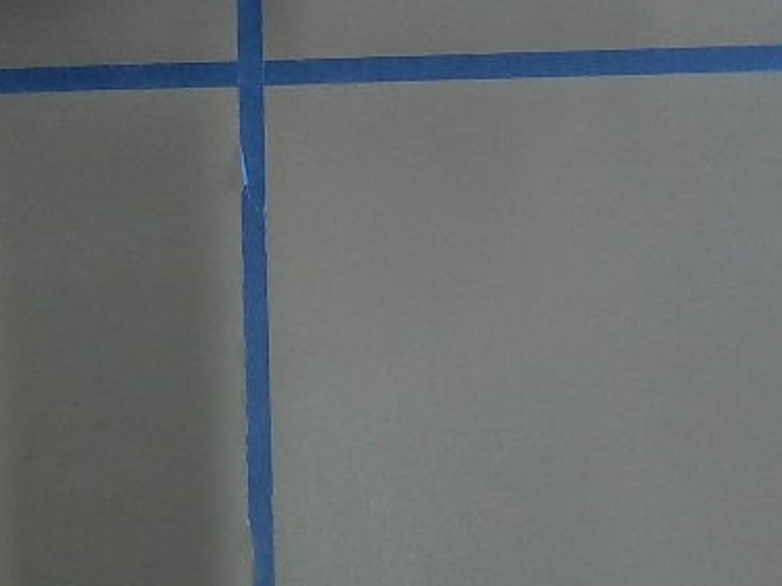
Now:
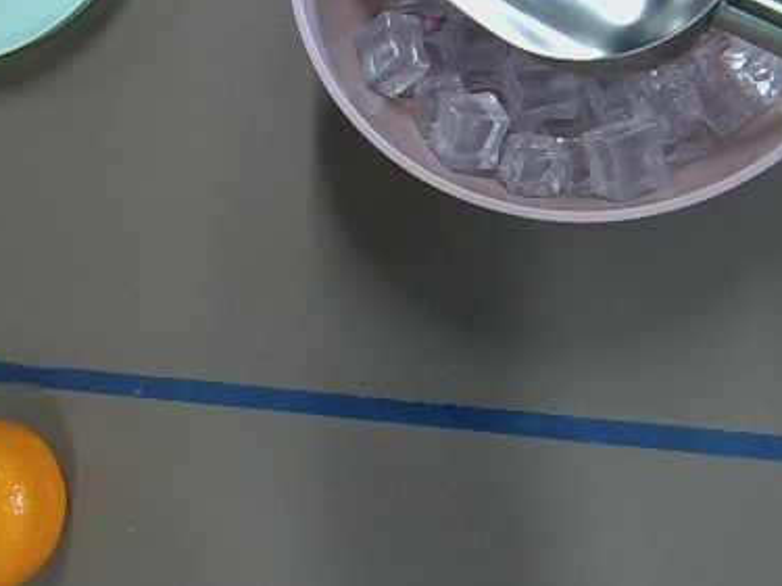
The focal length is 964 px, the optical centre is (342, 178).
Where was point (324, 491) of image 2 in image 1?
out of view
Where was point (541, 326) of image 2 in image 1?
out of view
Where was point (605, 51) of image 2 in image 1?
out of view
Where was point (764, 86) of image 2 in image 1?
out of view
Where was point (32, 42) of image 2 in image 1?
out of view
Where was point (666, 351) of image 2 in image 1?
out of view
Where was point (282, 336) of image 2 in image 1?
out of view
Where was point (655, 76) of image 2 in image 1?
out of view
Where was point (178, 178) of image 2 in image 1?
out of view
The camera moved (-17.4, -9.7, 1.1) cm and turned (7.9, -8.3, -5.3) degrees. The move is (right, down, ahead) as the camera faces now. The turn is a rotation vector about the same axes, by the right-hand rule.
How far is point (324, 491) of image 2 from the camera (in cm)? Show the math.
Match in image 1: out of view, so can't triangulate
Depth by eye ≈ 40.9 cm
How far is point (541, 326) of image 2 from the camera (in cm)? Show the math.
Match in image 1: out of view, so can't triangulate
Depth by eye ≈ 40.2 cm
